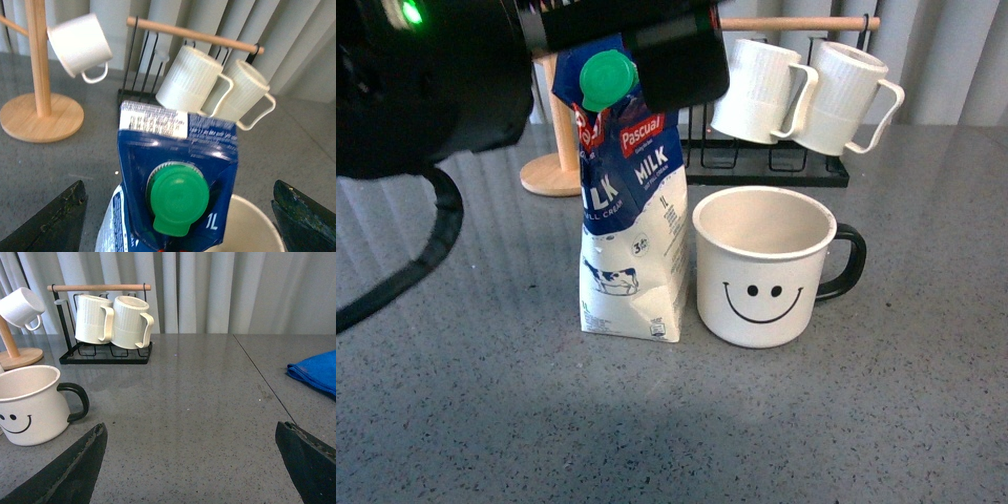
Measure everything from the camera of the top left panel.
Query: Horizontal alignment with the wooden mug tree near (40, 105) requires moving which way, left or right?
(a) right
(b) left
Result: (b)
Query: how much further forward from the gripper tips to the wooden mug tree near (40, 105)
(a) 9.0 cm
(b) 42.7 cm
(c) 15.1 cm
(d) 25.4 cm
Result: (d)
